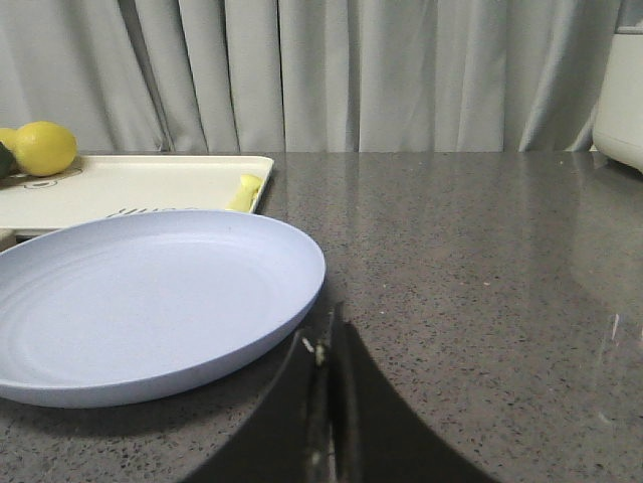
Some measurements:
Say the depth of the point at (43, 380). (Unit: centimetres) A rough figure will do. Depth: 26 centimetres.
Say the depth of the point at (414, 303). (Unit: centimetres) A rough figure will do. Depth: 33 centimetres.
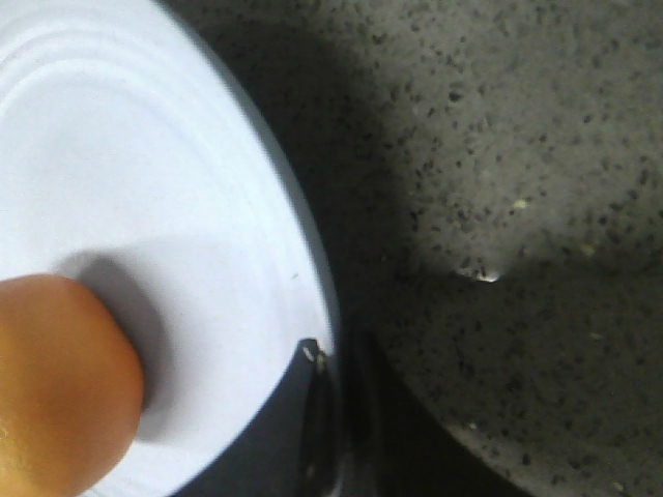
Say the depth of the point at (412, 172). (Unit: centimetres) A rough figure will do. Depth: 13 centimetres.
Say the depth of the point at (495, 69). (Unit: centimetres) A rough figure will do. Depth: 12 centimetres.
